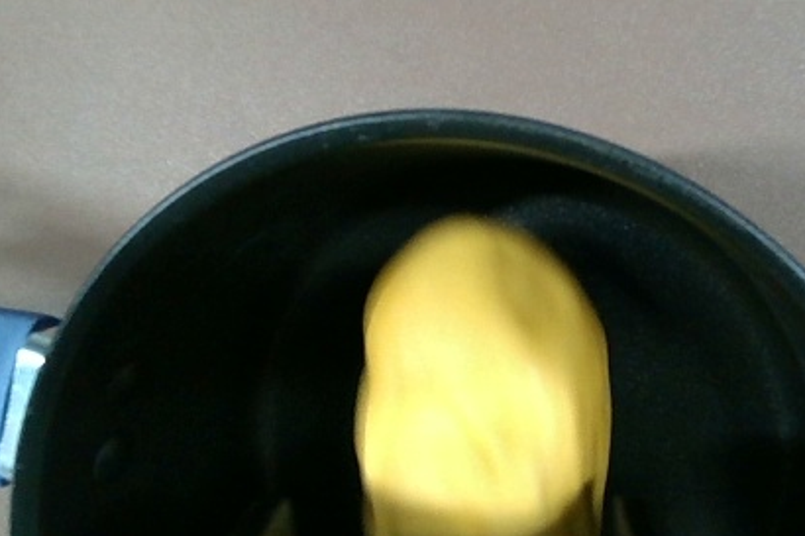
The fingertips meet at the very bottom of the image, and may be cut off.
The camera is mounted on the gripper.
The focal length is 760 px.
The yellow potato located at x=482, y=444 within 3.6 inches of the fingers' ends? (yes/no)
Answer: Yes
